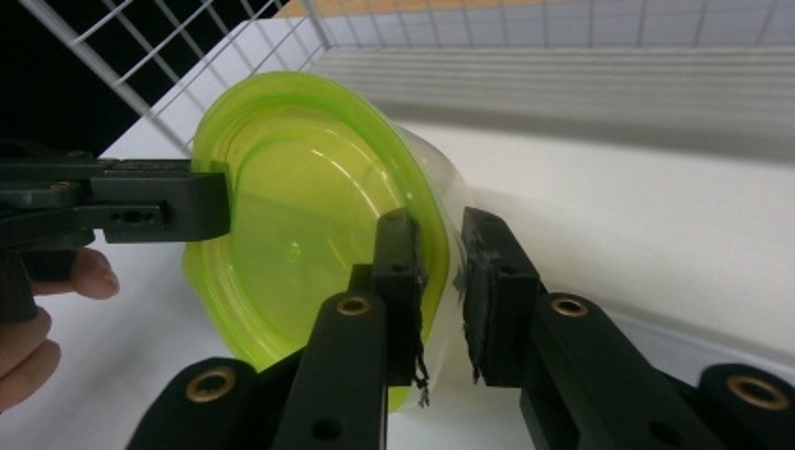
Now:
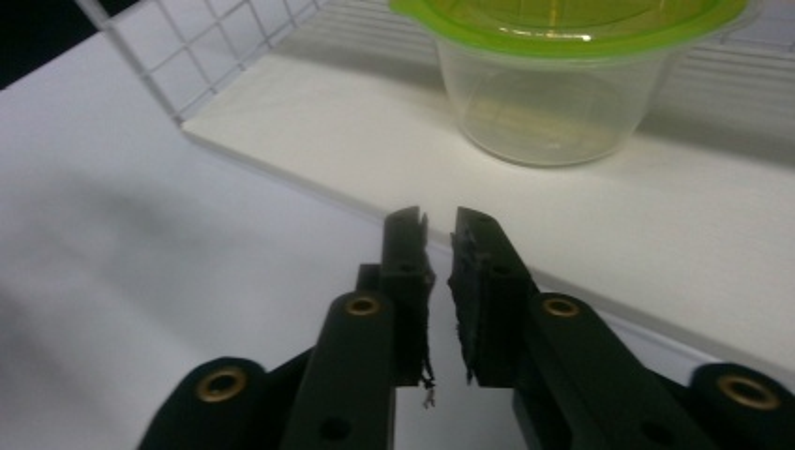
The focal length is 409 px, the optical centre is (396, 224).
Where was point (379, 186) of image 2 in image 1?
hidden
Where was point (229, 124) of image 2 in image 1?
hidden
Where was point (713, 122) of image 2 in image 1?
[623, 120]
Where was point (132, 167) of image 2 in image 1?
hidden
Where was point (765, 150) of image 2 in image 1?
[662, 139]
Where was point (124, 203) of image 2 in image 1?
[181, 246]
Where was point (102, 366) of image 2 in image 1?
[178, 368]
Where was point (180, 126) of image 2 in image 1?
hidden
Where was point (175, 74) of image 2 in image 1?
hidden
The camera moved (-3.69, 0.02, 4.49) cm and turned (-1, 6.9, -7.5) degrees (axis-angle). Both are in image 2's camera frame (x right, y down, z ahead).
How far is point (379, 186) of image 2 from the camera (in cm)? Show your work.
Match in image 1: hidden, so can't triangulate
Estimated depth ~ 17.6 cm
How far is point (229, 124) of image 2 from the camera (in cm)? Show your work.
Match in image 1: hidden, so can't triangulate
Estimated depth ~ 22.1 cm
